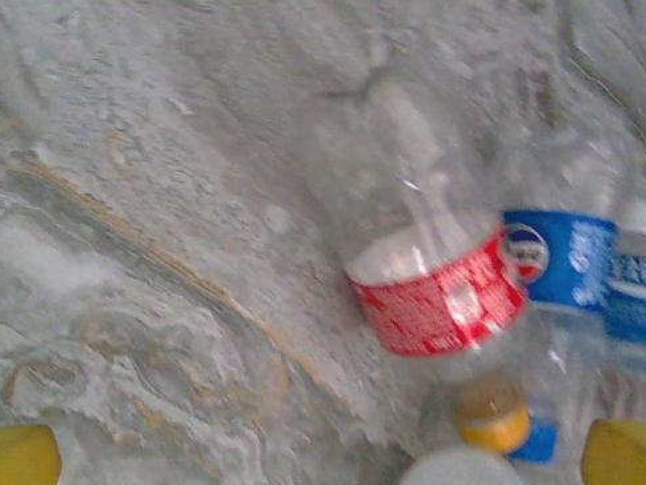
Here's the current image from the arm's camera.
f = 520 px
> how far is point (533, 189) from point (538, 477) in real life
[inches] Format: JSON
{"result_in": 6.7}
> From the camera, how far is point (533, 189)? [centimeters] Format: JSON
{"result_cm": 23.8}
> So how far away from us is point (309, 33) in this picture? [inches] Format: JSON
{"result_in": 8.5}
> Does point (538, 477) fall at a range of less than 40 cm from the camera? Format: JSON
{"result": true}
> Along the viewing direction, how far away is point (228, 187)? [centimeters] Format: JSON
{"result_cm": 19.2}
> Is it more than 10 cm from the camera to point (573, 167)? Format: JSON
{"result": true}
